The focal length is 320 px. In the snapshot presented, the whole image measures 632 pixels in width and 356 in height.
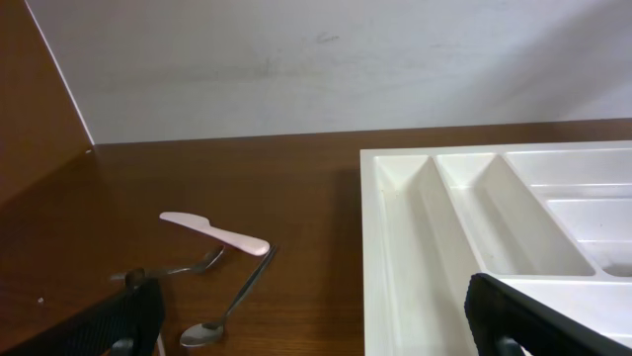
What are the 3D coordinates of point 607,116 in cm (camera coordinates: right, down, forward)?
(51.4, -11.1, 56.1)

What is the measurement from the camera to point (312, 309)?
11.29 inches

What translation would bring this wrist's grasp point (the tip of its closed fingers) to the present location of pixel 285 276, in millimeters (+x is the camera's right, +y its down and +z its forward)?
(-30, 64, 227)

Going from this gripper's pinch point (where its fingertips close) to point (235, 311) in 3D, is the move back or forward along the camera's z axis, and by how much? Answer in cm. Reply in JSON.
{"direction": "forward", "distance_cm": 19.7}

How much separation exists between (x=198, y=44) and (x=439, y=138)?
17.68 inches

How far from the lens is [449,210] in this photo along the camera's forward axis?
326 mm

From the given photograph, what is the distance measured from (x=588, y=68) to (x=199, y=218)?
0.654 m

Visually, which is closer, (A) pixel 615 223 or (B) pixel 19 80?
(A) pixel 615 223

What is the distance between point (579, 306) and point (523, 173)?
20.8cm

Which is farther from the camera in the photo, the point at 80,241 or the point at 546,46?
the point at 546,46

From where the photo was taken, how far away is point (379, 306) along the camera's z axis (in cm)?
22.5

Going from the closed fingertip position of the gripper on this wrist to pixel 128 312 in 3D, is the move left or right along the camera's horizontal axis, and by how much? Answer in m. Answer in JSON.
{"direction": "left", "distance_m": 0.045}

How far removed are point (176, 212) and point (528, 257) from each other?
1.375 ft

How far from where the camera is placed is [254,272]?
33.1 centimetres

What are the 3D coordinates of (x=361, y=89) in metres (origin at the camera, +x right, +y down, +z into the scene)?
(0.080, -0.159, 0.573)

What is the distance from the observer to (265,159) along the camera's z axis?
54.6cm

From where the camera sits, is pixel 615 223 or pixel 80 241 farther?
pixel 80 241

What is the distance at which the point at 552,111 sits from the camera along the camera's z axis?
0.564 meters

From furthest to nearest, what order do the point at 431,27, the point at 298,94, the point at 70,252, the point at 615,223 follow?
the point at 298,94 → the point at 431,27 → the point at 70,252 → the point at 615,223

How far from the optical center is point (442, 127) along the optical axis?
1.948 ft

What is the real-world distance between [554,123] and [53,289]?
770 millimetres

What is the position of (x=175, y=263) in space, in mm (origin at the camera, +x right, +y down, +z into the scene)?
(-156, 93, 351)

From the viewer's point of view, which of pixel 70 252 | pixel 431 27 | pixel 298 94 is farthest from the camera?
pixel 298 94

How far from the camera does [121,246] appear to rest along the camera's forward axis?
1.264 ft

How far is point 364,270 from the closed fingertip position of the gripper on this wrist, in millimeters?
169

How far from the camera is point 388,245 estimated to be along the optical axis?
344 mm

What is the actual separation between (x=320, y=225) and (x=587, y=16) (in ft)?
1.715
